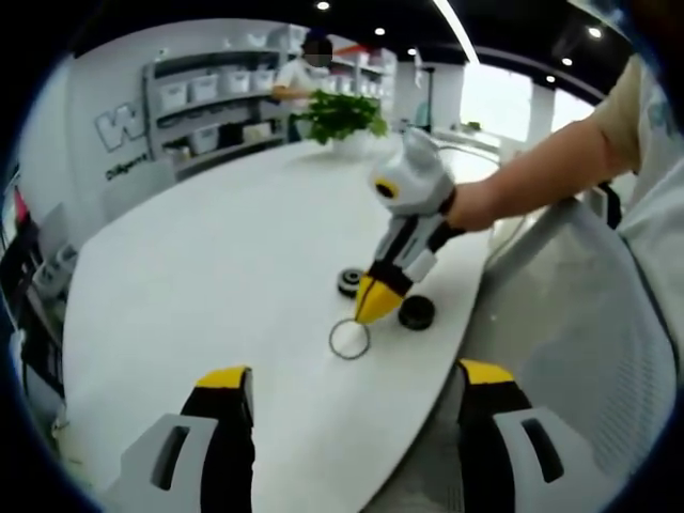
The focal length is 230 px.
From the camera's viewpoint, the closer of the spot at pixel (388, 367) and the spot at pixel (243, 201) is the spot at pixel (388, 367).
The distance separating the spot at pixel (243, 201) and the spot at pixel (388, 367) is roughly 0.546 metres.
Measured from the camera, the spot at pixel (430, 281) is 0.314 metres away.
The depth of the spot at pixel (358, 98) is 0.727 metres.
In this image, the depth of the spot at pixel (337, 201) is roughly 0.528 metres.
